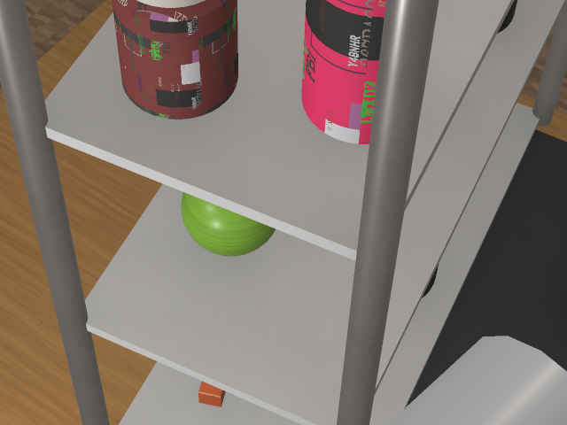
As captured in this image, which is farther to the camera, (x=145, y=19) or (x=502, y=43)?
(x=502, y=43)

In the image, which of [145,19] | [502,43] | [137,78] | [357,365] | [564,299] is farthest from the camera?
[564,299]

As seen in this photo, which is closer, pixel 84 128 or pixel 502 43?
pixel 84 128

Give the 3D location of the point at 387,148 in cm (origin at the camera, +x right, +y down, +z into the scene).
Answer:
(4.6, -2.8, 56.5)

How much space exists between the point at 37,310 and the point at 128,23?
531mm

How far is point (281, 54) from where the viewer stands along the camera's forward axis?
2.409 feet

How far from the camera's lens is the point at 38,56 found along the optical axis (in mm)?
2235

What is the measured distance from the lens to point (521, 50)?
3.360 feet

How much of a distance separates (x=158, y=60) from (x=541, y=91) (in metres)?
0.649

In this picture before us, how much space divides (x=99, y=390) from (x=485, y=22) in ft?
1.320

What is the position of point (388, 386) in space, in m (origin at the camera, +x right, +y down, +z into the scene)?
(0.088, 0.147, 1.081)

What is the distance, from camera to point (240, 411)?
3.494 feet

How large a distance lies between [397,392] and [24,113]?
0.503m

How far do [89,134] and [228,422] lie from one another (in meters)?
0.425

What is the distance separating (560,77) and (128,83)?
621 millimetres

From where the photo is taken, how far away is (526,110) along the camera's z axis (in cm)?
126.2

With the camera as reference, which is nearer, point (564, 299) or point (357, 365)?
point (357, 365)

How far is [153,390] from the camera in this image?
1.075 metres

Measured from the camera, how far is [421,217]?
92.7 cm

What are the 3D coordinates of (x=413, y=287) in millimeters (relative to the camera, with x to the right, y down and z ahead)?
(90, 52, 892)

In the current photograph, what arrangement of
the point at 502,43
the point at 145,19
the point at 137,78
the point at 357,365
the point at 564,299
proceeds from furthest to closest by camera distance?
the point at 564,299
the point at 502,43
the point at 357,365
the point at 137,78
the point at 145,19

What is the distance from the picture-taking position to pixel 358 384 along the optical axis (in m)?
0.742

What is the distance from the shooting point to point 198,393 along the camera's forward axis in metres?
1.074
